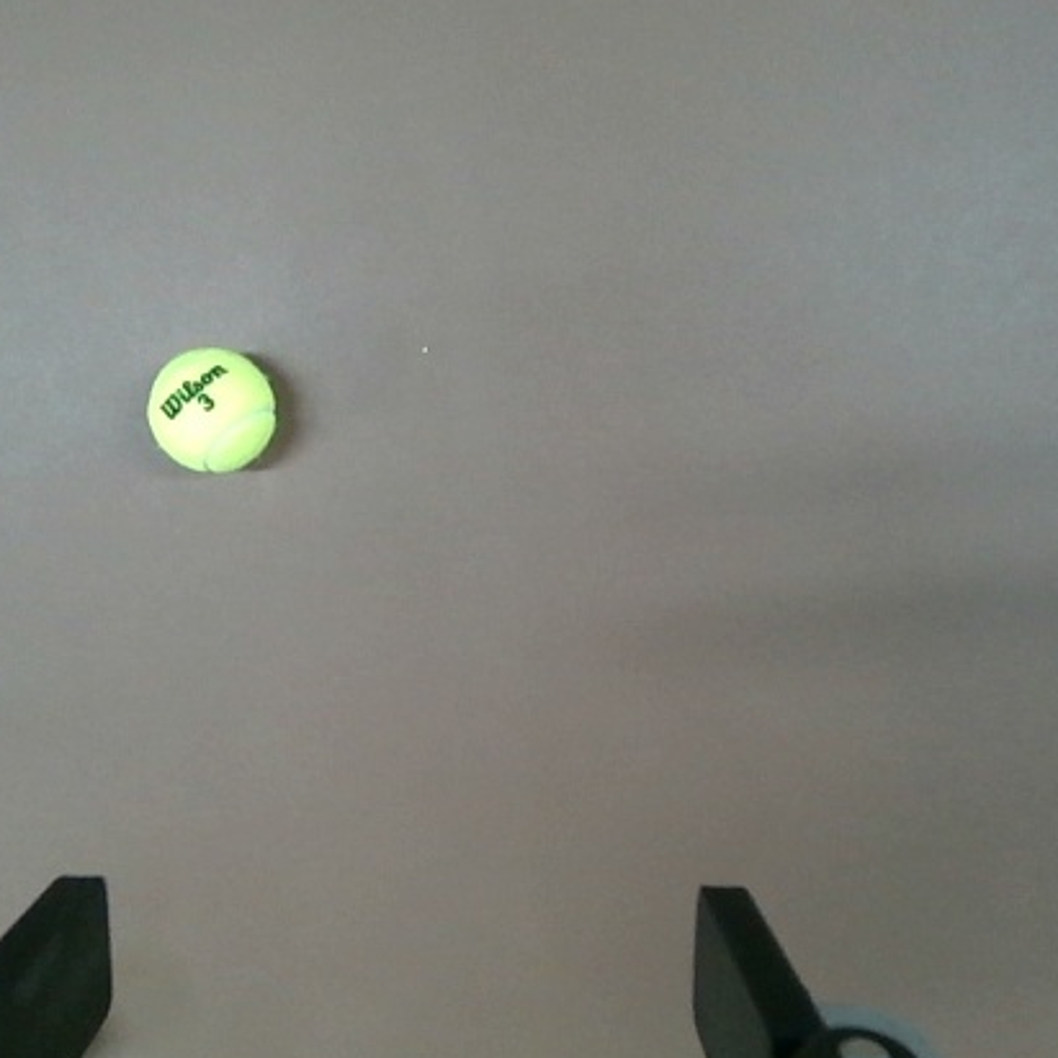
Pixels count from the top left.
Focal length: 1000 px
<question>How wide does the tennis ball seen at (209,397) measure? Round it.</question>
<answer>Close to 7 centimetres.</answer>
